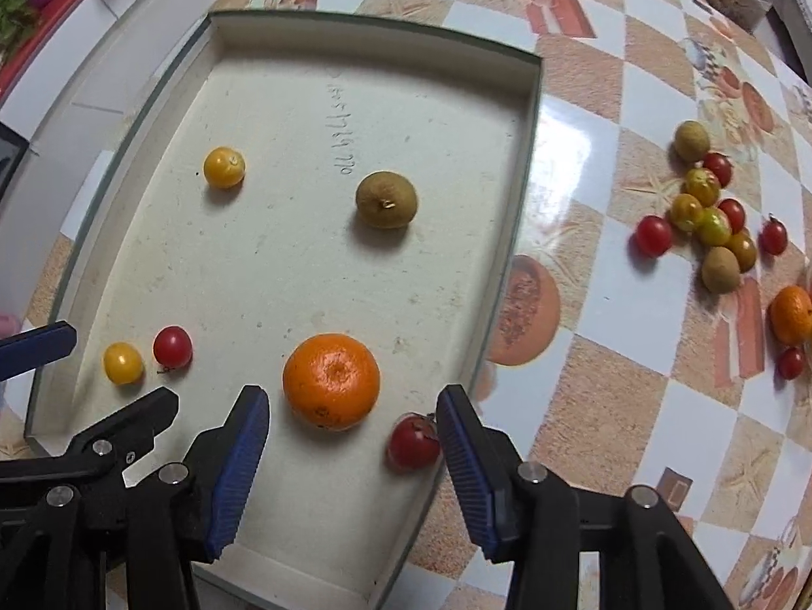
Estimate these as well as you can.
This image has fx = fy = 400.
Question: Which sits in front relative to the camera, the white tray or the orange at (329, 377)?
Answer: orange

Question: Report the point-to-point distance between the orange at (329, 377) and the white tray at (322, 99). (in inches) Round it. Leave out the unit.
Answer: 6

